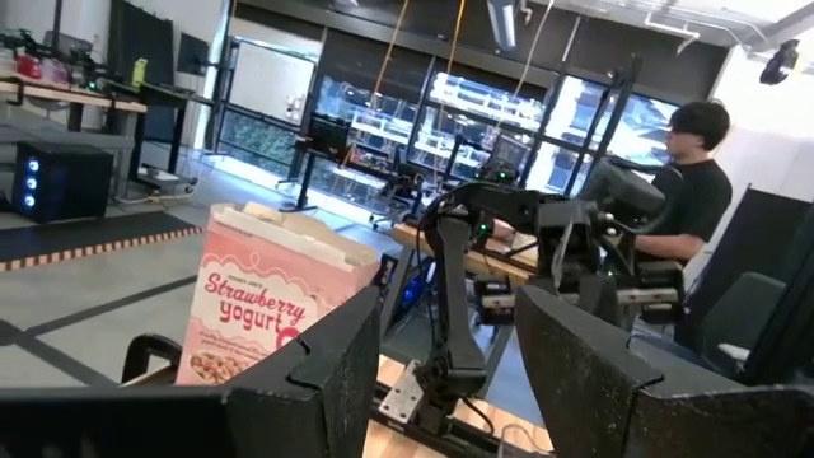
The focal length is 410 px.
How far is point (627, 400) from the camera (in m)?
0.06
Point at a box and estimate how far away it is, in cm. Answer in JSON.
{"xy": [284, 271], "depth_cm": 45.8}
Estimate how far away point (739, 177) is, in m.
3.90
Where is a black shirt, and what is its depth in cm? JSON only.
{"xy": [702, 192], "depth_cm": 177.3}
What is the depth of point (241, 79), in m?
4.98
